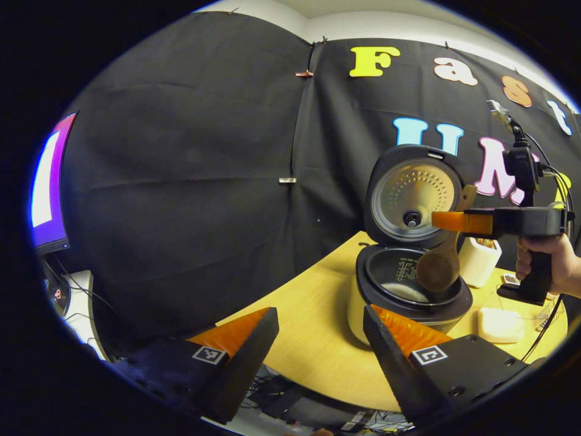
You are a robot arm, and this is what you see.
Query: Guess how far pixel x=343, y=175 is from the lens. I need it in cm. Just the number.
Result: 91.1
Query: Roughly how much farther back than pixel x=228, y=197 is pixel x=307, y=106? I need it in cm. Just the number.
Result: 13.2
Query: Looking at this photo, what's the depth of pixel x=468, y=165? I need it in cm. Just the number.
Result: 53.3
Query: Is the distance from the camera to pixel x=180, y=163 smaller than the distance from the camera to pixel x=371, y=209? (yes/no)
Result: no
